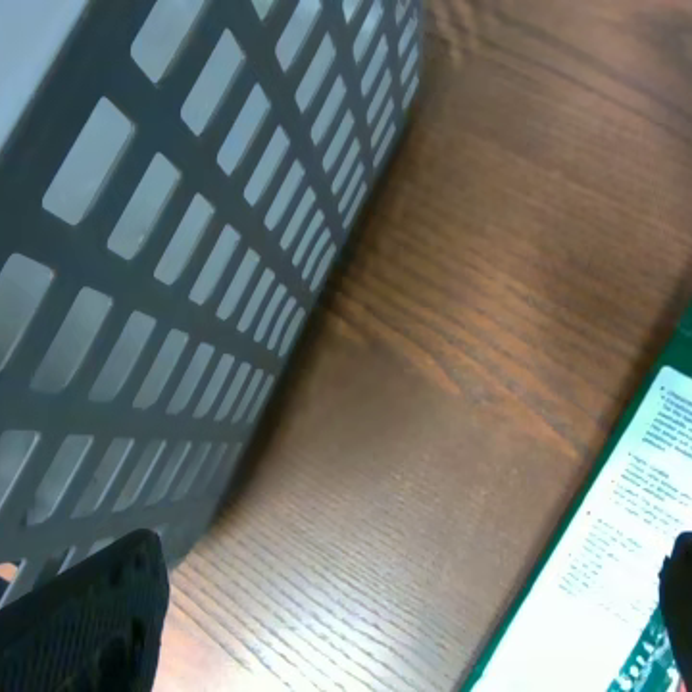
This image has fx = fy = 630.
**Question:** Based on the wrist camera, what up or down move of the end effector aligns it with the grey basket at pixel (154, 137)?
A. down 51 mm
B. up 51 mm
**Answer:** B. up 51 mm

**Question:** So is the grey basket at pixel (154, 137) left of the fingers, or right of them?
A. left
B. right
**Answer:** A. left

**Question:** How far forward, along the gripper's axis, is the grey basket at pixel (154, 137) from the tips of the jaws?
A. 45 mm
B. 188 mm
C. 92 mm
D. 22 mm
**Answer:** C. 92 mm

